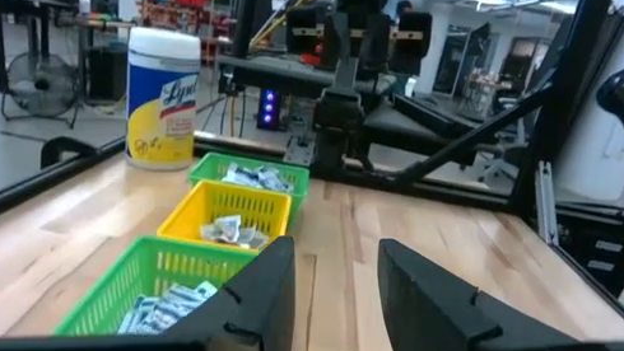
Input: Give the depth of the point at column 120, row 40 relative to the camera.
Output: 378.7 centimeters
Input: Give the depth of the point at column 447, row 258 relative to the camera.
Output: 55.7 centimeters
Input: Give the depth of the point at column 390, row 319 relative to the camera.
Output: 9.3 centimeters
